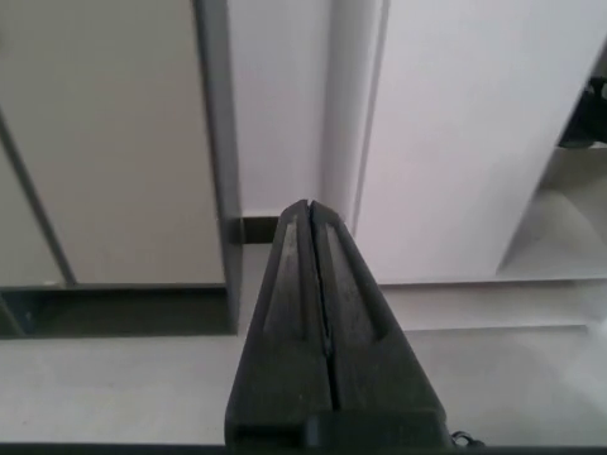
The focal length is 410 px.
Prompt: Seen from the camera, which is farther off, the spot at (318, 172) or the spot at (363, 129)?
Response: The spot at (318, 172)

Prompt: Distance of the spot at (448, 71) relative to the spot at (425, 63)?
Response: Around 33mm

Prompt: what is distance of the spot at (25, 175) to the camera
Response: Around 554mm

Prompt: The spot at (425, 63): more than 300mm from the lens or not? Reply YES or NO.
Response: YES

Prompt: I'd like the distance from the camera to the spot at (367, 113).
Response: Around 564mm

